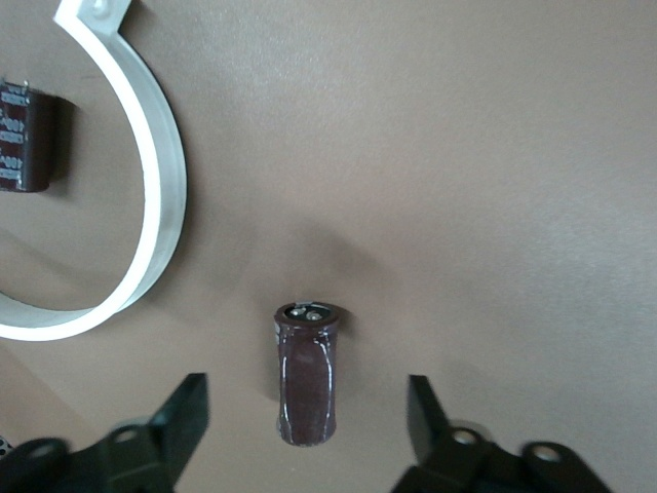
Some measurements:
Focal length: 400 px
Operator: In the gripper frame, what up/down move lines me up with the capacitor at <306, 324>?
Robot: Go 2.9 cm up.
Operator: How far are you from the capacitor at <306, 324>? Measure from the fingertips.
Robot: About 3.2 cm from the capacitor at <306, 324>.
